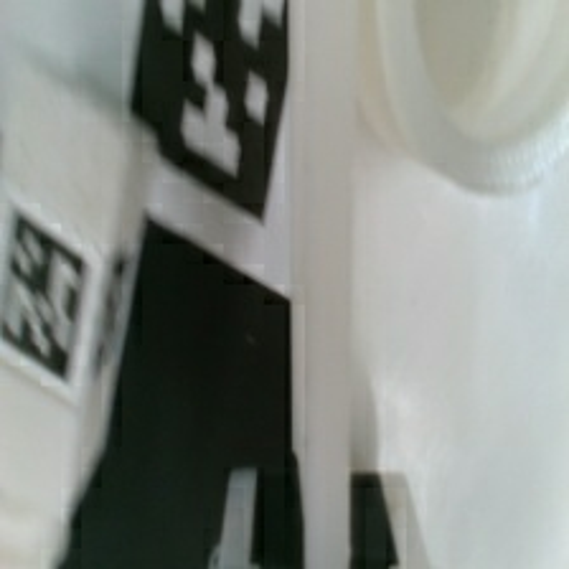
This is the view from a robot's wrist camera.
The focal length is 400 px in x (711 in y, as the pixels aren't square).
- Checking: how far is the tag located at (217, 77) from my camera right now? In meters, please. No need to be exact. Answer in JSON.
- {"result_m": 0.13}
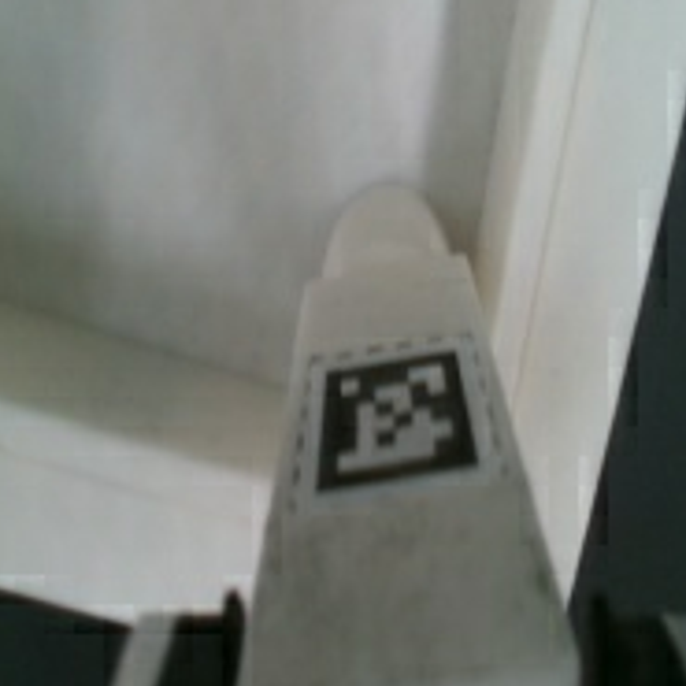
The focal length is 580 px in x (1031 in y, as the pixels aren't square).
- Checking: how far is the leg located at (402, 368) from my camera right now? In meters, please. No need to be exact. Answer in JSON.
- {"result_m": 0.09}
